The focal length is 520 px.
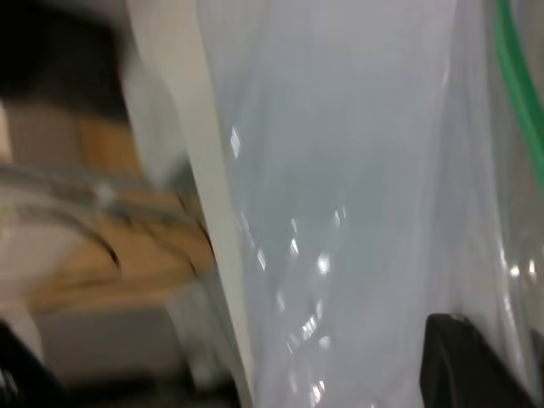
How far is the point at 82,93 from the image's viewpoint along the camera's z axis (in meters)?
1.105

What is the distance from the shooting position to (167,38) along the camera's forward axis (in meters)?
0.371

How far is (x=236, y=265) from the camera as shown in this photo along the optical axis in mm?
314

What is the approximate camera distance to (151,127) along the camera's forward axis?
1.035 meters

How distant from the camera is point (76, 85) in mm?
1095

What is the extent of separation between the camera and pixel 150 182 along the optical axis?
1035 millimetres

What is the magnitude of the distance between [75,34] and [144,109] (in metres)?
0.221

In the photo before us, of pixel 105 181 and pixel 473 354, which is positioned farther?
pixel 105 181

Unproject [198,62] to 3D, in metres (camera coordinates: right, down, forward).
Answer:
(-0.046, -0.097, 0.345)

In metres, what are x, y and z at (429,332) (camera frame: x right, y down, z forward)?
(0.037, 0.028, 0.117)

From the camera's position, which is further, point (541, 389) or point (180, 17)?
point (180, 17)

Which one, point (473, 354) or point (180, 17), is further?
point (180, 17)

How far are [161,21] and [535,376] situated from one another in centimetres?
34.4

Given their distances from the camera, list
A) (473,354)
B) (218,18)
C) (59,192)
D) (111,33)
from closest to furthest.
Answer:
(473,354), (218,18), (59,192), (111,33)

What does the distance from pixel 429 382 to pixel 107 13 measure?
3.809 ft

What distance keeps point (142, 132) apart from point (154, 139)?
0.172 ft

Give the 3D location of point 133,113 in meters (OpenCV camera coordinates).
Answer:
(-0.282, -0.199, 1.091)

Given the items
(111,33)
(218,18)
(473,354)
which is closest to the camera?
(473,354)

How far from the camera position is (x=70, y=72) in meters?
1.085

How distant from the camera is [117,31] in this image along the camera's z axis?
1.137 m

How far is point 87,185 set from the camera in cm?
96.9

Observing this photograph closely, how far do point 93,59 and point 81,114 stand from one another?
0.120m

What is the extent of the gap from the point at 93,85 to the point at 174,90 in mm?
832
